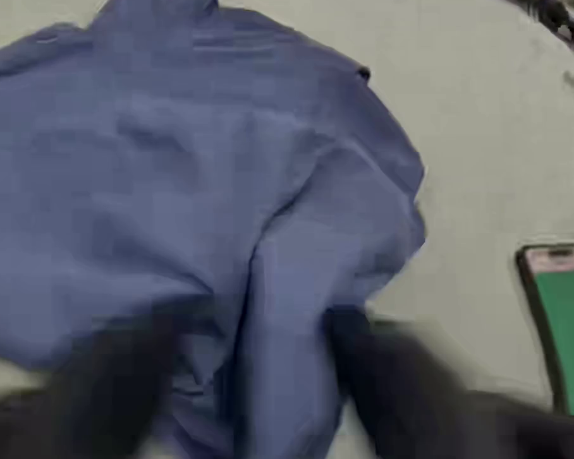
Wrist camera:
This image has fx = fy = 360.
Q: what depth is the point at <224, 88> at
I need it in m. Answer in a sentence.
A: From the viewpoint of this photo, the point at <224, 88> is 0.206 m away.
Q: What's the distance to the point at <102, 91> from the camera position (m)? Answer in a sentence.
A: Measured from the camera, the point at <102, 91> is 0.190 m away.
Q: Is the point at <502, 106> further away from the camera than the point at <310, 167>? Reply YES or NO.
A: YES.
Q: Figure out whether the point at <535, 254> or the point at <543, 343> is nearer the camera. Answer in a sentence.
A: From the camera's viewpoint, the closer of the point at <543, 343> and the point at <535, 254> is the point at <543, 343>.
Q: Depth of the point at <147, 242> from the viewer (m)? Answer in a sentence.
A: Relative to the camera, the point at <147, 242> sits at a depth of 0.139 m.
